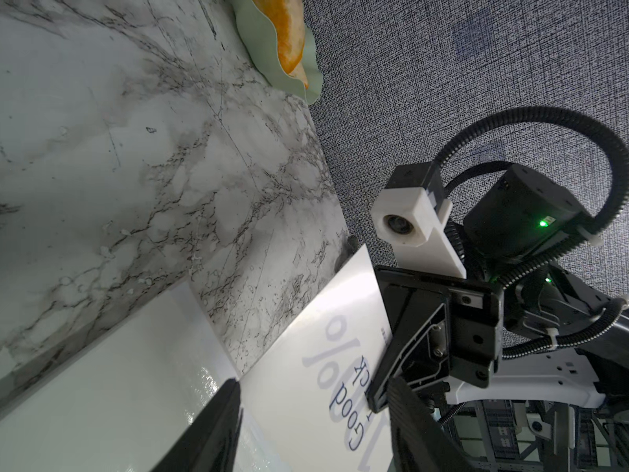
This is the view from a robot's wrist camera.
closer to camera (pixel (367, 449) vs pixel (468, 332)):
pixel (367, 449)
closer to camera (pixel (504, 144) vs pixel (153, 400)):
pixel (153, 400)
closer to camera (pixel (189, 17) vs pixel (297, 30)):
pixel (189, 17)
